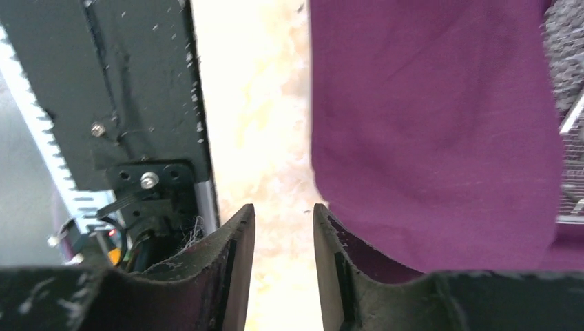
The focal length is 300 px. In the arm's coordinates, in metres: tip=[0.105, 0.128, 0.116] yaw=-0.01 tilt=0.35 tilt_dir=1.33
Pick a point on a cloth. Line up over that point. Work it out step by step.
Cloth: pixel (436, 141)
Where the gripper would land: (275, 125)
Offset right in the picture ≈ 0.114 m
Offset up in the picture ≈ 0.003 m
Picture right, in the arm's axes = (cos(yaw), sin(yaw)) = (cos(-0.01), sin(-0.01)) = (1.000, -0.010)
Picture up, in the arm's axes = (-sin(yaw), cos(yaw)) = (0.010, 1.000)
Move = offset right * picture right + offset up * picture up = 0.114 * (1.000, -0.010) + 0.003 * (0.010, 1.000) = (0.114, 0.002) m
Target = tip + move = (0.105, 0.128) + (0.114, 0.002) = (0.219, 0.130) m
Distance to move = sqrt(0.114^2 + 0.002^2) = 0.114 m
Lined up before moving (within 0.02 m)? 0.114 >= 0.02, so no
